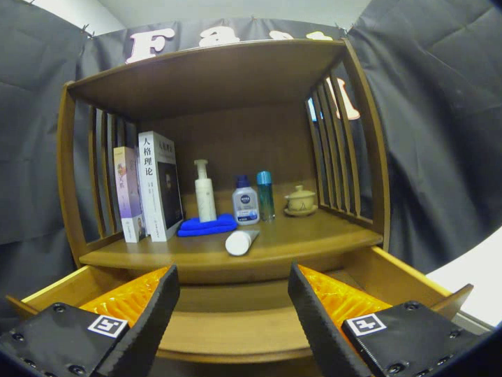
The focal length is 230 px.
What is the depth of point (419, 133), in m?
0.797
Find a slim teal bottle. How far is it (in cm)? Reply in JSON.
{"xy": [264, 178], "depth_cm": 56.1}
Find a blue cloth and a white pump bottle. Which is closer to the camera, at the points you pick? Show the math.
Blue cloth: at (193, 227), depth ≈ 49.9 cm
White pump bottle: at (202, 184), depth ≈ 56.3 cm
Comparison: 49.9 < 56.3
Closer: blue cloth
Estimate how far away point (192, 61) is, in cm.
35.3
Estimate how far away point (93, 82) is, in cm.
34.8
